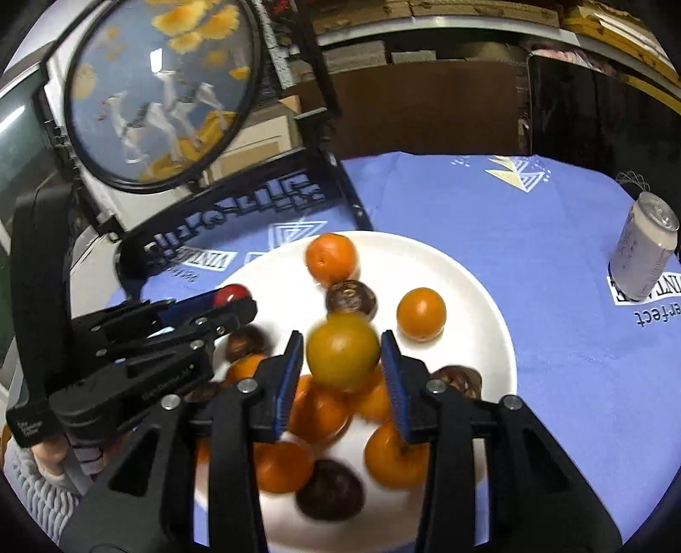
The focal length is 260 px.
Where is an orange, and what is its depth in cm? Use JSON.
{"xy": [422, 312], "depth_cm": 16.1}
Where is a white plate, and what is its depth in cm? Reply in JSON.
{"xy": [396, 266], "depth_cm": 21.8}
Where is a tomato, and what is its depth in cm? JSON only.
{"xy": [233, 292], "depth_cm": 17.3}
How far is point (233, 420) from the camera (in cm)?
6.1
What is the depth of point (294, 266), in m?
0.249
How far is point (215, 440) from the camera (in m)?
0.052
